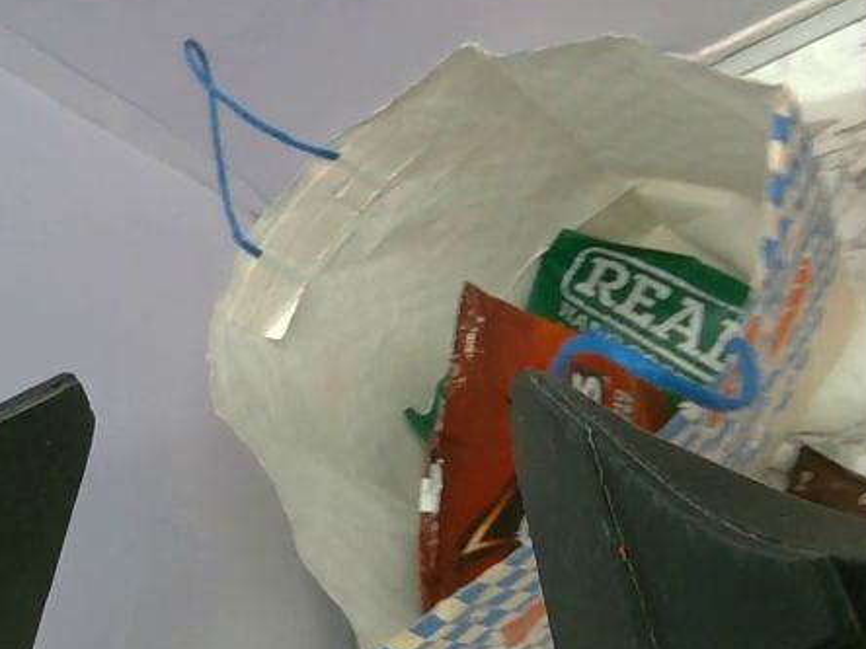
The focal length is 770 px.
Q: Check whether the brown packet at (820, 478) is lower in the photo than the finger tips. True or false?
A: True.
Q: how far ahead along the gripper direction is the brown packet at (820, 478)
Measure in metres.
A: 0.118 metres.
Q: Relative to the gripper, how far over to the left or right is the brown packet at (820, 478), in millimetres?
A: 294 millimetres to the right.
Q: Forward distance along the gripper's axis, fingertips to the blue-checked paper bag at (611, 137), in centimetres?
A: 26.1 centimetres.
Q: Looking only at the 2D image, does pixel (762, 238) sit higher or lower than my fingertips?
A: Higher.
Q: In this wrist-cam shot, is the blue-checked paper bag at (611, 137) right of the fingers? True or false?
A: True.
